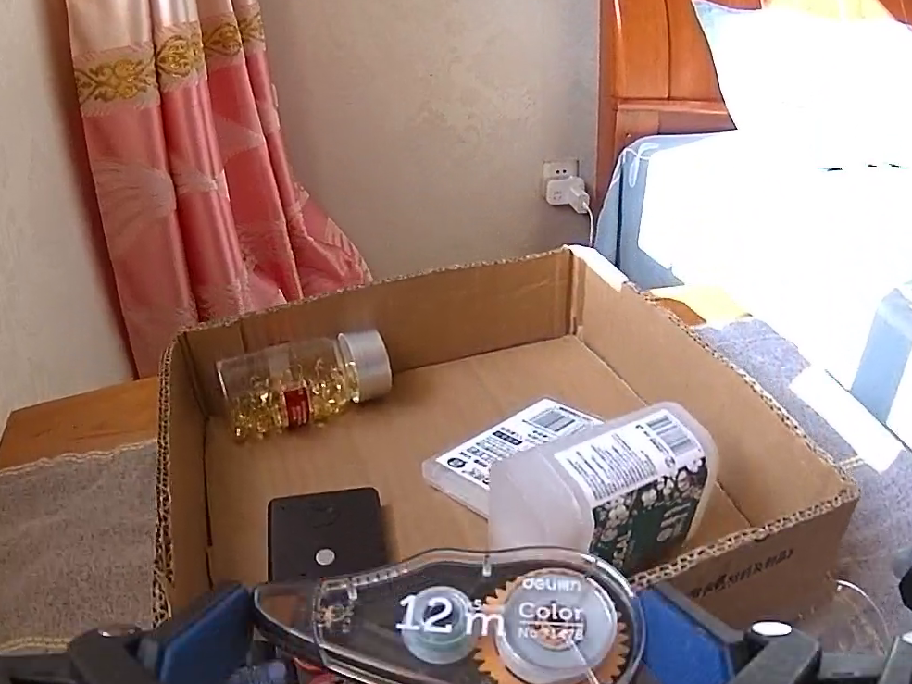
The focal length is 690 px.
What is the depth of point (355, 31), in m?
1.180
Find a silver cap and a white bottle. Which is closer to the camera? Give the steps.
Silver cap: at (363, 347), depth ≈ 36.6 cm
White bottle: at (620, 490), depth ≈ 23.8 cm
Compare the depths: 23.8 < 36.6
Closer: white bottle
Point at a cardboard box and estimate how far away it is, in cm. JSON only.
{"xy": [492, 339], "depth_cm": 42.6}
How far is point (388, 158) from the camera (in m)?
1.350
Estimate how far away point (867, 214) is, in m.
0.939
